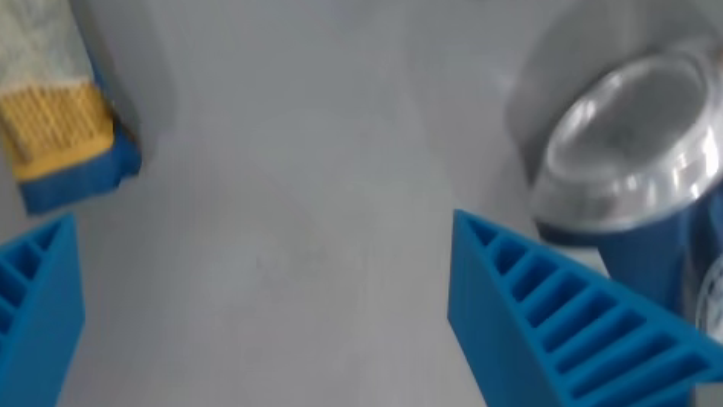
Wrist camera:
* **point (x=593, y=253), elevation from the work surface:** 0.051 m
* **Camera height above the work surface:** 0.277 m
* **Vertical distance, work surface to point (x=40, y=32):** 0.027 m
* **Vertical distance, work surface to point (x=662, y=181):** 0.057 m
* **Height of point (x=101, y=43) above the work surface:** 0.000 m
